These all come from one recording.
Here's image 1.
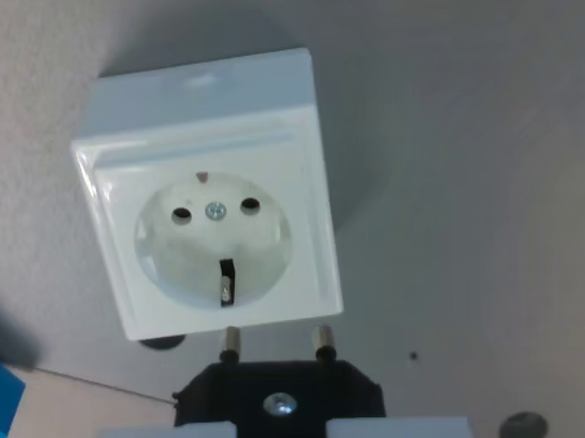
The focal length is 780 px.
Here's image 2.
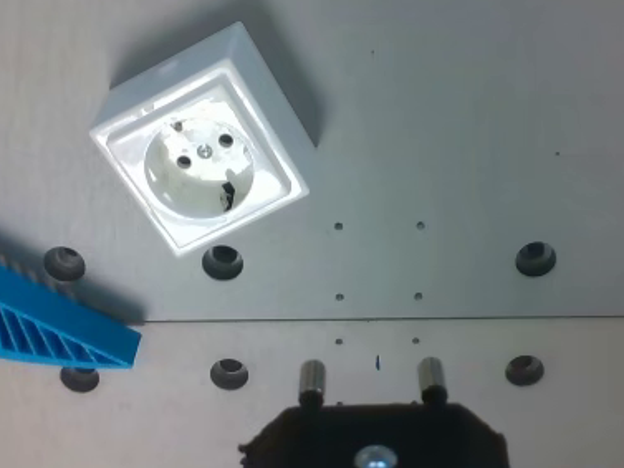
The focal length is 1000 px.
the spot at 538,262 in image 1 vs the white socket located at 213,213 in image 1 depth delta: 1.9 in
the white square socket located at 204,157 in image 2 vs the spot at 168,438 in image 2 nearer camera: The white square socket located at 204,157 in image 2
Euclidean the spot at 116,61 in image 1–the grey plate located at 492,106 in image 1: 4.3 in
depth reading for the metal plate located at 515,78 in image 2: 16.1 in
